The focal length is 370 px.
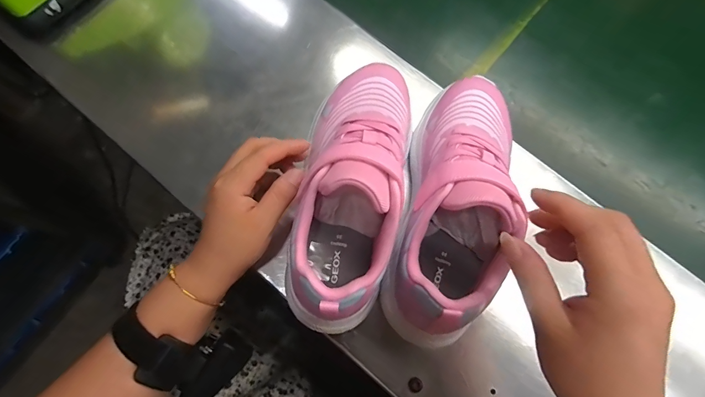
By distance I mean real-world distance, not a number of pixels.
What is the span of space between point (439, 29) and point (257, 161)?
3.265 ft

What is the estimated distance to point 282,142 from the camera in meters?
0.29

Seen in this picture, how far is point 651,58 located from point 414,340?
442mm

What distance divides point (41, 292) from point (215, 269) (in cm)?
92.5

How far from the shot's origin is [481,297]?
246 mm

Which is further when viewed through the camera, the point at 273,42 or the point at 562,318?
the point at 273,42

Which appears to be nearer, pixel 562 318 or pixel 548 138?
pixel 562 318

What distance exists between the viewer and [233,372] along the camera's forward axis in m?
0.32

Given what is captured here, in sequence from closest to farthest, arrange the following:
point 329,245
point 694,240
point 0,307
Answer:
1. point 329,245
2. point 694,240
3. point 0,307

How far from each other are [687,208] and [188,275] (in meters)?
0.50

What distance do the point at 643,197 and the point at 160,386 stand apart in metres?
0.49

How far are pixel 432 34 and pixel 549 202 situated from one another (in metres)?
1.03

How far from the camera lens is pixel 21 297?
87.8 cm

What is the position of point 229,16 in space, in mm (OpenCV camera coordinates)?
(-133, -197, 402)

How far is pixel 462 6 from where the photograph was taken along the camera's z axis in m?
1.05

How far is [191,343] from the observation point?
0.29 metres

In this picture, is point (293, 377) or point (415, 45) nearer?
point (293, 377)

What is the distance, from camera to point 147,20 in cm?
46.9

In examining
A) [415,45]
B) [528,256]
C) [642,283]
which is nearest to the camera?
[642,283]

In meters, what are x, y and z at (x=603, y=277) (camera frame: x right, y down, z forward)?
(0.122, 0.039, 0.182)

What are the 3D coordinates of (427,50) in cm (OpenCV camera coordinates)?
(22.7, -45.0, 112.9)

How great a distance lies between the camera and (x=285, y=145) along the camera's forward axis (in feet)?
0.96

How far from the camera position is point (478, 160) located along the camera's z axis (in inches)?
11.03
